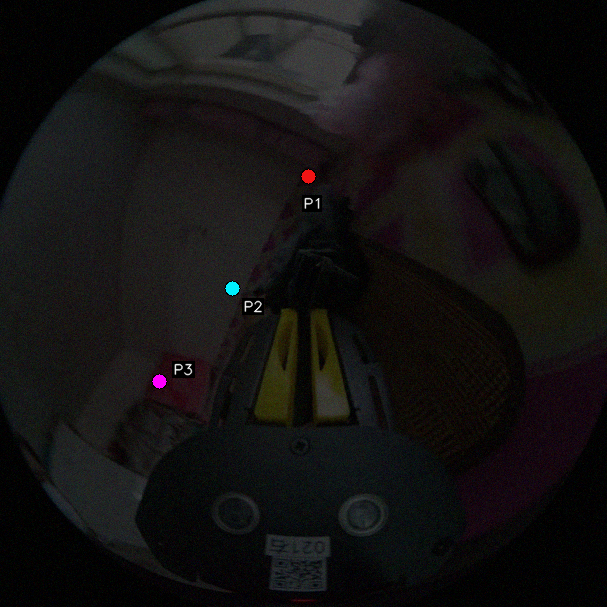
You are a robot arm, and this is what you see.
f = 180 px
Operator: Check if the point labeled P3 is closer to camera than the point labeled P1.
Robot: No
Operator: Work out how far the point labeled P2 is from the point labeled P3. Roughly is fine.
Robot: 194cm
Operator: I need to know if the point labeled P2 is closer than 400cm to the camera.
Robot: Yes
